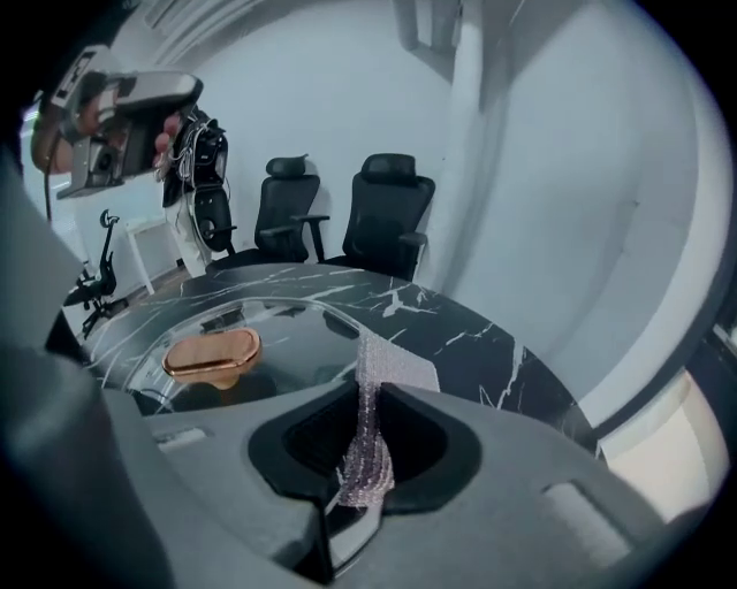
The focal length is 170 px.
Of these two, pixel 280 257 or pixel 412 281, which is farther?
pixel 280 257

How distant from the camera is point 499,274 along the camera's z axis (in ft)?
2.249

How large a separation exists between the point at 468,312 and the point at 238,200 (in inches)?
77.96

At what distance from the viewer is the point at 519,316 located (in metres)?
0.693

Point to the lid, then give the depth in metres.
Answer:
(283,335), 0.202 metres

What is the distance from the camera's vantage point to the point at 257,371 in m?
0.152

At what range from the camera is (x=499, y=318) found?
749 mm

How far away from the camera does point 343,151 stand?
94.9cm

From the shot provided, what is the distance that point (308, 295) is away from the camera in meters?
0.288

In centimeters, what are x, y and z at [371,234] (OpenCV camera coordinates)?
(0.2, -39.6, 107.2)

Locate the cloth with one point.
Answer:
[384,369]

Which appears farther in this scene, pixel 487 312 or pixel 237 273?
pixel 487 312

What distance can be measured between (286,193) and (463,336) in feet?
4.474

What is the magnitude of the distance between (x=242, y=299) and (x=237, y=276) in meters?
0.100

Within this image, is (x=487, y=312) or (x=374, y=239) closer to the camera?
(x=487, y=312)

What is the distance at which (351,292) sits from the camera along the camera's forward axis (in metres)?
0.312

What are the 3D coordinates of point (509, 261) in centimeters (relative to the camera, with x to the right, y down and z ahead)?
(60.7, -15.0, 63.5)

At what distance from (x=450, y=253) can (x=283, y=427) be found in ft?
2.885

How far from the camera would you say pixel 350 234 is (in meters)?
1.127
